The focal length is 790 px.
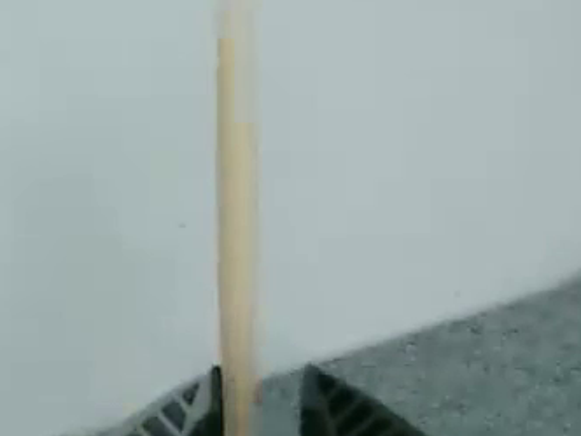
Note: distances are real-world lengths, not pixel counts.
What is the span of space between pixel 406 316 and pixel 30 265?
0.927 feet

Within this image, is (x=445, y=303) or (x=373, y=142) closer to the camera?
(x=373, y=142)

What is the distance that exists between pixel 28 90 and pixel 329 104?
0.516 ft

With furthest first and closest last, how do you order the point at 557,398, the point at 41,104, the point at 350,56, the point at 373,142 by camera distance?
the point at 557,398 > the point at 373,142 > the point at 350,56 > the point at 41,104

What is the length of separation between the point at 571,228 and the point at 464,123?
7.16 inches

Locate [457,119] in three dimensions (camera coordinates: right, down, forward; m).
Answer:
(0.100, -0.059, 0.479)

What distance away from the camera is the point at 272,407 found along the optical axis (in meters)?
0.490

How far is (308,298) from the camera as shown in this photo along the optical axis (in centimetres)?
49.4

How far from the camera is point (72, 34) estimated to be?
1.067ft

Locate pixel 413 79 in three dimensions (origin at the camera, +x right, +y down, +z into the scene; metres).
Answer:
(0.068, -0.076, 0.442)

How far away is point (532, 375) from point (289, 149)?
0.857ft

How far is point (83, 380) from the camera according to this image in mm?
426

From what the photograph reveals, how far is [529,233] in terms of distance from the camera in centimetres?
58.7

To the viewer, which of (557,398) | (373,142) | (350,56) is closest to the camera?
(350,56)

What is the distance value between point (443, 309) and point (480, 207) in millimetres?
86

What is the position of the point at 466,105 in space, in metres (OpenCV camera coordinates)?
(0.105, -0.066, 0.476)

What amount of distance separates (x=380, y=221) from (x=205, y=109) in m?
0.158

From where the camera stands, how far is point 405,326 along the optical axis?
1.856 feet

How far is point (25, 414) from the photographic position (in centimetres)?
41.6

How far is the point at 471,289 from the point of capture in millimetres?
586

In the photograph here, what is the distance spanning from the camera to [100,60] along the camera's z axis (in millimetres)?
338

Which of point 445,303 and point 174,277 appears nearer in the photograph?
point 174,277

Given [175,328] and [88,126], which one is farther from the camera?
[175,328]
